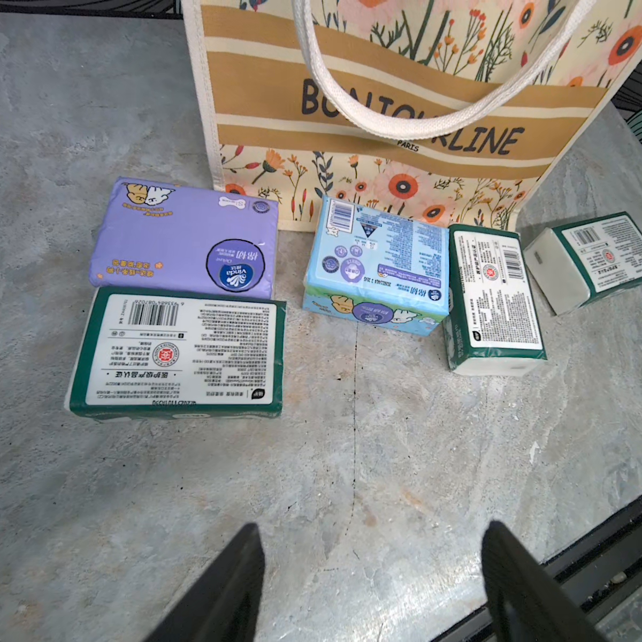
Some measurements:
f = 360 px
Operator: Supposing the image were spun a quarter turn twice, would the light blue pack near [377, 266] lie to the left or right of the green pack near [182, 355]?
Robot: Left
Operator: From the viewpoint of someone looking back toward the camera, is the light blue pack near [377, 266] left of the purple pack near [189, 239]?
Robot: Yes
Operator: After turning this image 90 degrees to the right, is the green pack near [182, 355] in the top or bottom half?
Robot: Top
